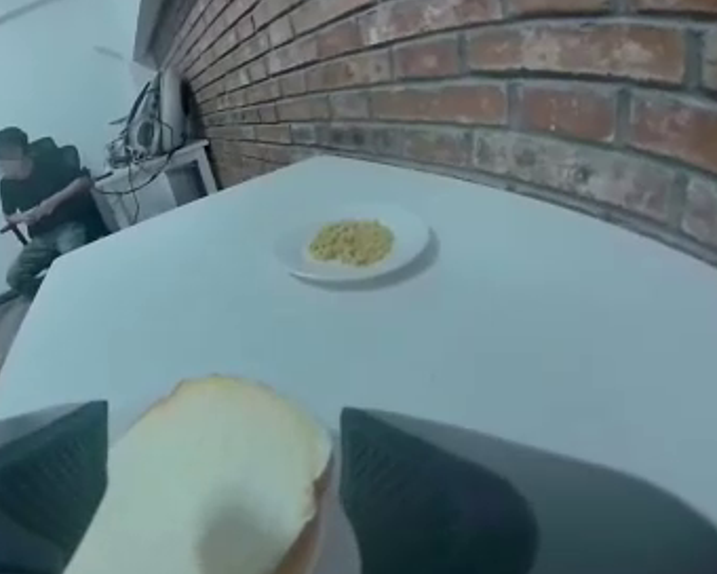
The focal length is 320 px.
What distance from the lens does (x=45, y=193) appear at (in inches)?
45.16

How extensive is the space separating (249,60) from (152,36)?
4.114 feet

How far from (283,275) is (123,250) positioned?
0.310 metres

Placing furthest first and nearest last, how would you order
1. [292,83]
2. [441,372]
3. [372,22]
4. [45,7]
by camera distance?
[45,7]
[292,83]
[372,22]
[441,372]

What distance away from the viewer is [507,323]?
0.229 meters

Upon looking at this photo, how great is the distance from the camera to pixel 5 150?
860 millimetres

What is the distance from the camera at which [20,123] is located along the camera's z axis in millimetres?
1175

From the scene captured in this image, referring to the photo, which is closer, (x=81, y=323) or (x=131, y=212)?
(x=81, y=323)

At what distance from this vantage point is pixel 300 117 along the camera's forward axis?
2.218ft

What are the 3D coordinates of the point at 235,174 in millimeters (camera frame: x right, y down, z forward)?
(-505, -489, 1243)

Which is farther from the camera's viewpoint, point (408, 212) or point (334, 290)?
point (408, 212)

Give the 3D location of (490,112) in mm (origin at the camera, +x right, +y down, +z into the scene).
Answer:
(168, -198, 366)

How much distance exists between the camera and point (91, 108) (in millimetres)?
1483

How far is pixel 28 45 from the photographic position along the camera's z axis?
989 mm

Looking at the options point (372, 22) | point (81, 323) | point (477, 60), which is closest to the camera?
point (81, 323)

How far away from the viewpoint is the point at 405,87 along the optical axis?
0.435m

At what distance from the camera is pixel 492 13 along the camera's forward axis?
29.2 cm

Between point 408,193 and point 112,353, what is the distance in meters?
0.397

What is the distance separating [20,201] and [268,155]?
1583mm

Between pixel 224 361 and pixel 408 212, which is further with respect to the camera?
pixel 408 212

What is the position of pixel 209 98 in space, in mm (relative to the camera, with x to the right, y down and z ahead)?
(-560, -787, 1079)

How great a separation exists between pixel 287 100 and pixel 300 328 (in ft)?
2.157

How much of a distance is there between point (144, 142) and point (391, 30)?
1284mm
